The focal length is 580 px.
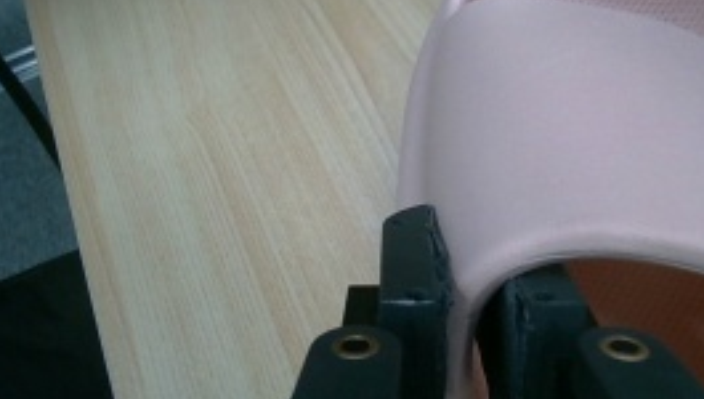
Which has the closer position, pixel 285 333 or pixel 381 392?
pixel 381 392

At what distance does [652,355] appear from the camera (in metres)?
0.064

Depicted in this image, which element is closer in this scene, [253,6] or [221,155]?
[221,155]

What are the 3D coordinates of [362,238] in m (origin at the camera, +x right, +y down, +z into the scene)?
(0.004, 0.013, 0.191)

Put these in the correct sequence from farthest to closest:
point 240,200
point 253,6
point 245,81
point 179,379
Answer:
point 253,6 → point 245,81 → point 240,200 → point 179,379

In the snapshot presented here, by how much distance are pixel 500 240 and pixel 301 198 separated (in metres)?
0.123

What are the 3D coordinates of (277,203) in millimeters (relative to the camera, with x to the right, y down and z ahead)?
(-25, 2, 204)

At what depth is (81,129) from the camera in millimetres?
240

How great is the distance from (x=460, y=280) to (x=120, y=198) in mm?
166

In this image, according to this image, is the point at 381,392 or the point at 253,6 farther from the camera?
the point at 253,6

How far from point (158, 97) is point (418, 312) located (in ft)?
0.635

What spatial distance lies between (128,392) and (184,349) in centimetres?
2.0

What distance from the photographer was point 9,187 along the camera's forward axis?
1041mm

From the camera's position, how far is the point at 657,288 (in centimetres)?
15.1

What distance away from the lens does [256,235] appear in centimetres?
20.0

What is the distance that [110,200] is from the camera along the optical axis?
219mm

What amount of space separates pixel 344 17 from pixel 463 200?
162 millimetres

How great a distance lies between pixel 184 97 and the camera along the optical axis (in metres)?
0.237

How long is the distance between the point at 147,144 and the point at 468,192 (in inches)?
6.35

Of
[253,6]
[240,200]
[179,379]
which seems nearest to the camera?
[179,379]

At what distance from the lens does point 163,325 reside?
0.623 ft

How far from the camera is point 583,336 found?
0.228ft

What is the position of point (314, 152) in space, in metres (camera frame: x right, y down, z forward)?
(-0.013, -0.017, 0.211)
